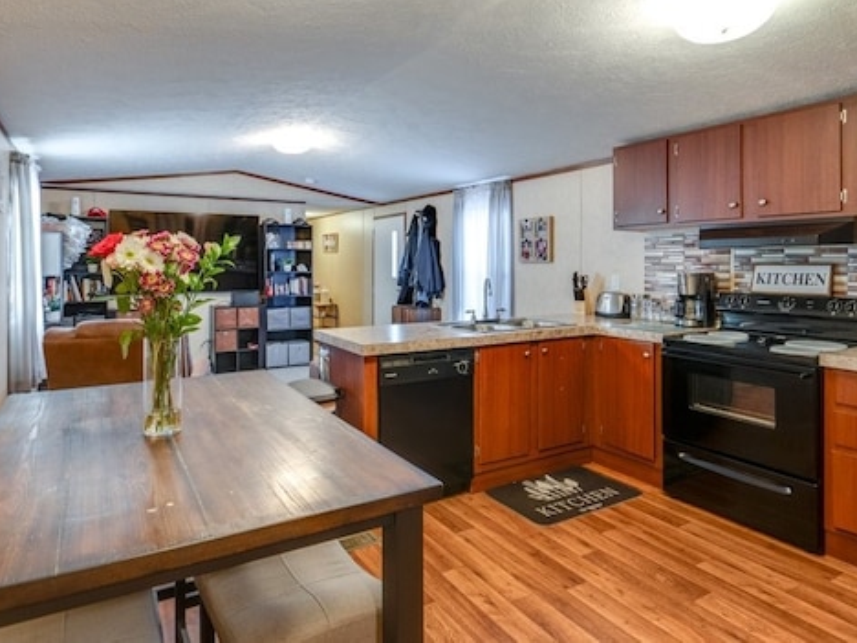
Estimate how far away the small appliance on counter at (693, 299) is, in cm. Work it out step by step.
Edges: (695, 271), (695, 327)
Actual span ≈ 35.1 cm
Span in the image = 327 − 271 = 56 px
Focal length ≈ 550 px
Depth = focal length × actual span / span in the image = 550 × 35.1 / 56 = 344.7 cm
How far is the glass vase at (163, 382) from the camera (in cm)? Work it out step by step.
Edges: (162, 339), (162, 437)
Actual span ≈ 27.8 cm
Span in the image = 437 − 339 = 98 px
Depth = focal length × actual span / span in the image = 550 × 27.8 / 98 = 156.0 cm
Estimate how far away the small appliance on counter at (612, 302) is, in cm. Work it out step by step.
Edges: (595, 304), (630, 304)
Actual span ≈ 25.3 cm
Span in the image = 630 − 595 = 35 px
Depth = focal length × actual span / span in the image = 550 × 25.3 / 35 = 397.6 cm
